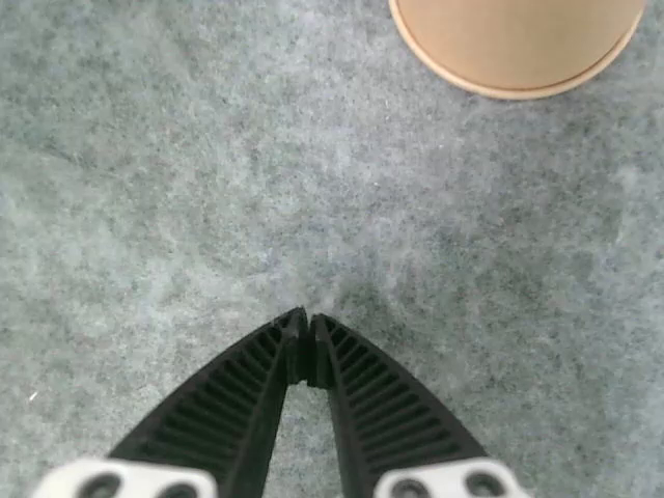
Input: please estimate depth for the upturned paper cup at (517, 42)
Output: It's roughly 13.2 centimeters from the lens.
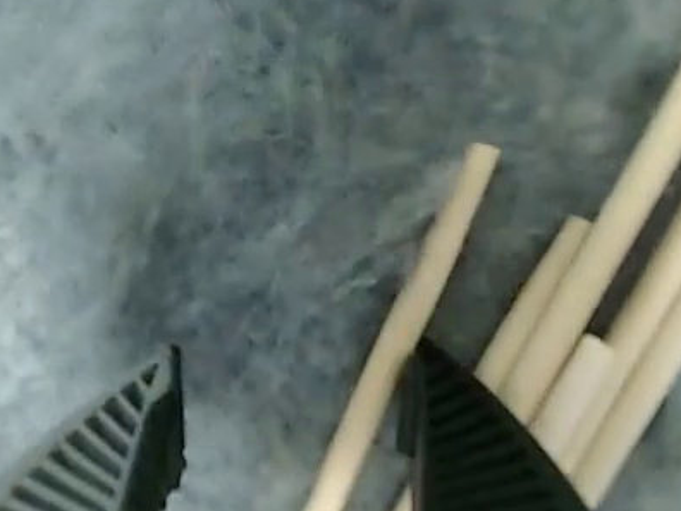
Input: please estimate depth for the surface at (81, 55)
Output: It's roughly 11.4 centimeters from the lens.
